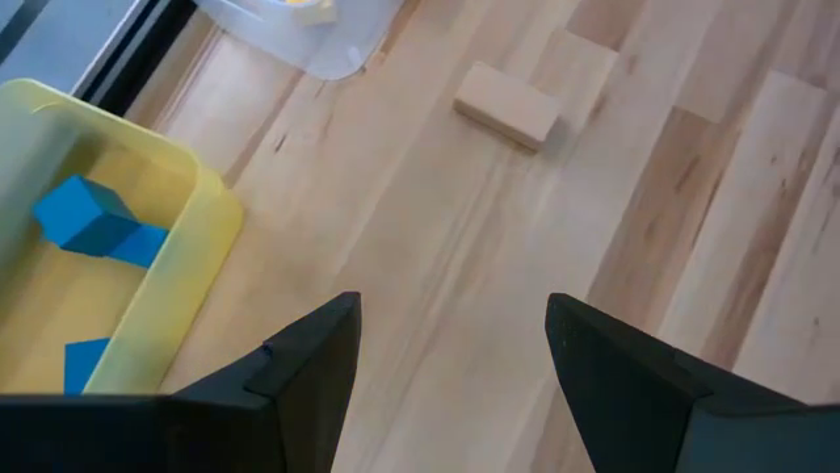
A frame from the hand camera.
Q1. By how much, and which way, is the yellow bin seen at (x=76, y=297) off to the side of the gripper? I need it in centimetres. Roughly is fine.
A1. 22cm to the left

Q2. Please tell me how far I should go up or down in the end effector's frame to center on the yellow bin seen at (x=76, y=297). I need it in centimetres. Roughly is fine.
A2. 7cm down

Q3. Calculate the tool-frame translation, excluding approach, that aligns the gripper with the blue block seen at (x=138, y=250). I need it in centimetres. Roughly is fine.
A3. 18cm to the left / 4cm down

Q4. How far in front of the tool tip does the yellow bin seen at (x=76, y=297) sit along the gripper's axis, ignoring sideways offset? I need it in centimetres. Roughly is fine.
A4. around 13cm

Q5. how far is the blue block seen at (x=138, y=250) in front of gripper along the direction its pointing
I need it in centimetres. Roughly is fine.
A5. around 13cm

